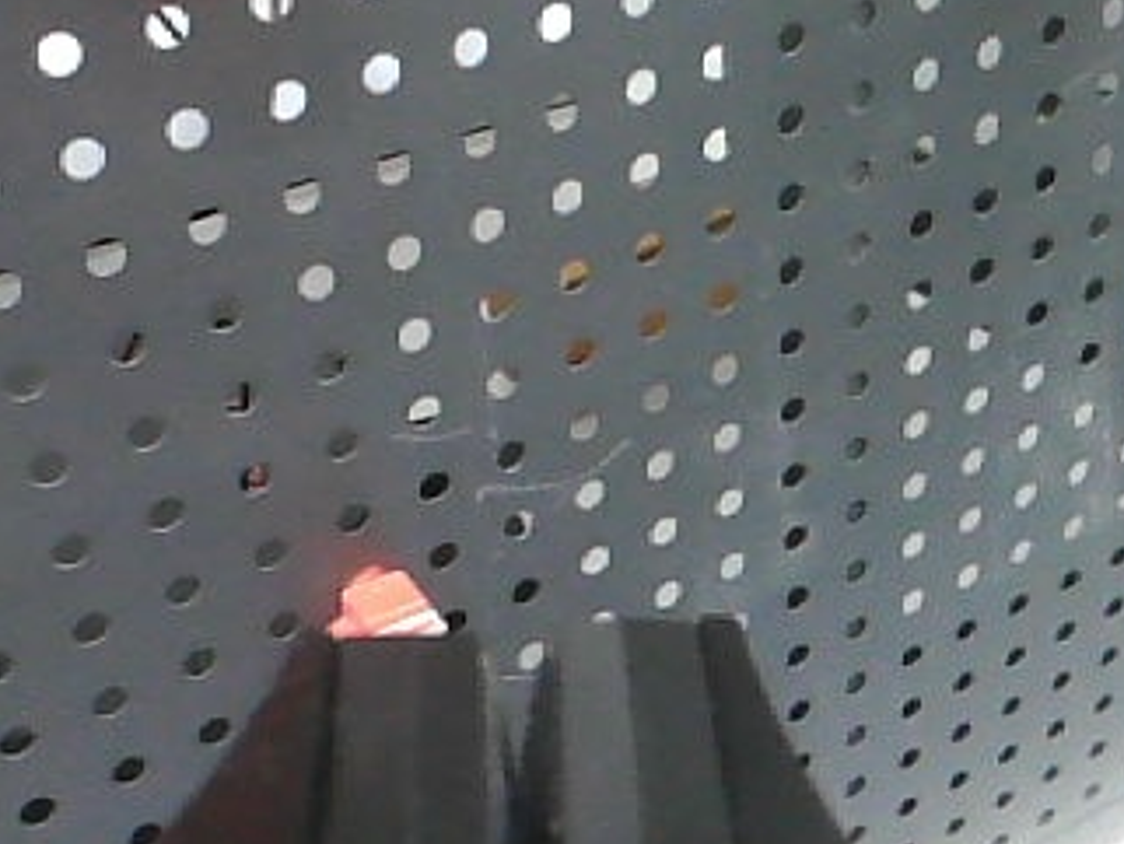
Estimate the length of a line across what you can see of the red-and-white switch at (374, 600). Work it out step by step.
Physical span: about 1.6 cm
Opposite edges: (337, 600), (432, 600)
Span in pixels = 432 - 337 = 95 px
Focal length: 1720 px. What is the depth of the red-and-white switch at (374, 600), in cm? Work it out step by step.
Distance = focal length * physical span / span in pixels = 1720 * 1.6 / 95 = 29.0 cm
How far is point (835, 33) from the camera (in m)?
0.307
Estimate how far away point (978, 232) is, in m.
0.348
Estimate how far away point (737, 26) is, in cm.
29.5
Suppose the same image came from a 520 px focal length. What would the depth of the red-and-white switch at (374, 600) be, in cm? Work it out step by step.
Distance = focal length * physical span / span in pixels = 520 * 1.6 / 95 = 8.8 cm
